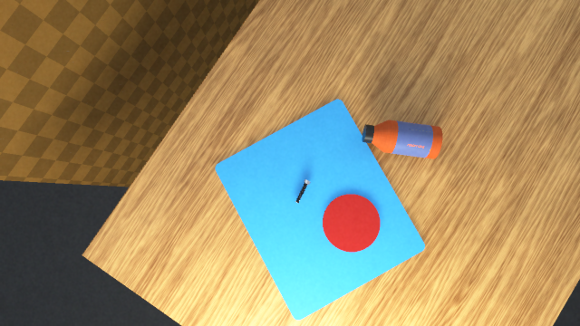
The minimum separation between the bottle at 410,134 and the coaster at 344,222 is 82mm.
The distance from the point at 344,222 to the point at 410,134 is 178mm.
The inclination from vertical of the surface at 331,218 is 90°.
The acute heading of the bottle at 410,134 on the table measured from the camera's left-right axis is 8°.
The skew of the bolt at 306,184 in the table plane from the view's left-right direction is 64°.
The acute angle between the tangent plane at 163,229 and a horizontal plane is 0°.
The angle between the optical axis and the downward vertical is 5°.
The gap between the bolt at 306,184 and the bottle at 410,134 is 109mm.
